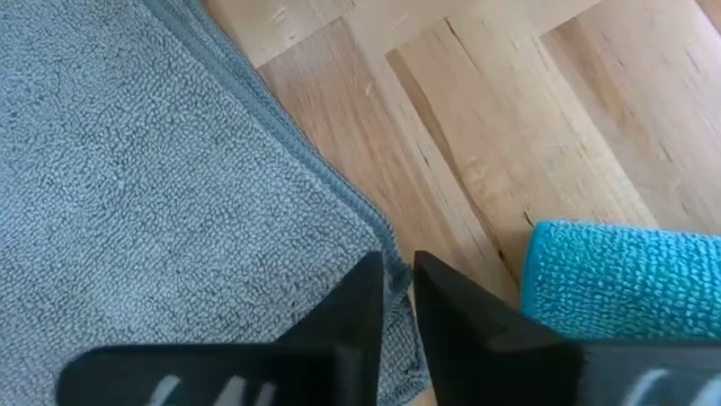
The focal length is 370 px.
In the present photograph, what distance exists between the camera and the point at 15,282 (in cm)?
14.6

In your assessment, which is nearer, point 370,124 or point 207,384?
point 207,384

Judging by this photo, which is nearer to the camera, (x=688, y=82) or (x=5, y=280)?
(x=688, y=82)

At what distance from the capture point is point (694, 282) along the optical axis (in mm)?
85

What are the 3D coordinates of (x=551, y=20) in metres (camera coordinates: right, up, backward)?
(0.062, 0.061, -0.121)

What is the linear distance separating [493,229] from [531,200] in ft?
0.05

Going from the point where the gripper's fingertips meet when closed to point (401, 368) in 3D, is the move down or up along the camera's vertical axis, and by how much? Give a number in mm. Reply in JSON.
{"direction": "down", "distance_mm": 36}

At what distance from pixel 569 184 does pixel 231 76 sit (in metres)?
0.13

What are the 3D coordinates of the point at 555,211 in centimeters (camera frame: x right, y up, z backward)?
(6.2, -0.2, -11.8)

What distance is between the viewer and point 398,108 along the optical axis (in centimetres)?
12.8

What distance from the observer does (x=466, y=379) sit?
6.6 cm

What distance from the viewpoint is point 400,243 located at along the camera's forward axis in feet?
0.41

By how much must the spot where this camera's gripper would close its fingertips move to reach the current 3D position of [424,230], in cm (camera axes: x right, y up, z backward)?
(0.9, 0.9, -1.5)

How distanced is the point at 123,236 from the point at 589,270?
0.520 ft

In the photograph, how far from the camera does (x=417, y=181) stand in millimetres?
126

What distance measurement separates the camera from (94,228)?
0.465 ft

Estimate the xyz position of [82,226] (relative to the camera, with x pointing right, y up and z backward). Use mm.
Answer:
(-111, -9, -143)

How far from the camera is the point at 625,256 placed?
0.09 metres

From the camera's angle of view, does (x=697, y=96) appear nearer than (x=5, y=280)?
Yes

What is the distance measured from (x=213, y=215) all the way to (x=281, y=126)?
41mm

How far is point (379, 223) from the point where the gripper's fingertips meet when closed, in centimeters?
2.2

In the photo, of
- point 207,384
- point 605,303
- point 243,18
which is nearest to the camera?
point 207,384

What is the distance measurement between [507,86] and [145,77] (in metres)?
0.14

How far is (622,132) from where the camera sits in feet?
0.38

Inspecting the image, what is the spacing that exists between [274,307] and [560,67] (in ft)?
0.42

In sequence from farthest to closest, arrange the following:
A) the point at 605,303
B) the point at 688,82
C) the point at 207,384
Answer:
1. the point at 688,82
2. the point at 605,303
3. the point at 207,384

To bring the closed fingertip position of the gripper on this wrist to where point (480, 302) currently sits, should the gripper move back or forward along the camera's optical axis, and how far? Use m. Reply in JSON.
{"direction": "back", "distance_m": 0.038}
